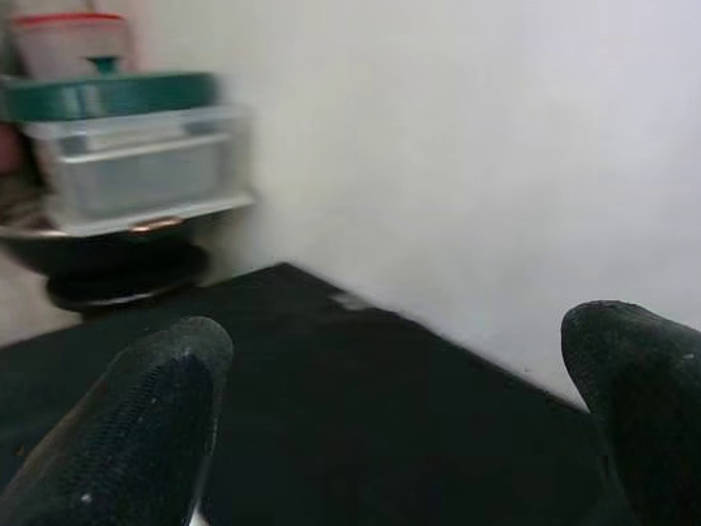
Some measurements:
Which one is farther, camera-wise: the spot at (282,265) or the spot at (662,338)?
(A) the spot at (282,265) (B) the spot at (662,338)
A
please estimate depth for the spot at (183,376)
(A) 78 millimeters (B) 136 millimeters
A
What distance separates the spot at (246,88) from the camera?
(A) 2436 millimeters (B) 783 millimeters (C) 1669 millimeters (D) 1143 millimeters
B
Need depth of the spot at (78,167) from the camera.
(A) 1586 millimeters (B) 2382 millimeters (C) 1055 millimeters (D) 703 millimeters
D
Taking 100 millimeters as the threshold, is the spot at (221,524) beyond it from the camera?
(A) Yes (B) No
A
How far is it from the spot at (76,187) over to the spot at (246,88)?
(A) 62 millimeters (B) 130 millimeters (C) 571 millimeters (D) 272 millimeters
D
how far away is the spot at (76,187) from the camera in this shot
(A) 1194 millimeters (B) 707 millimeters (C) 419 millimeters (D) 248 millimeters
B
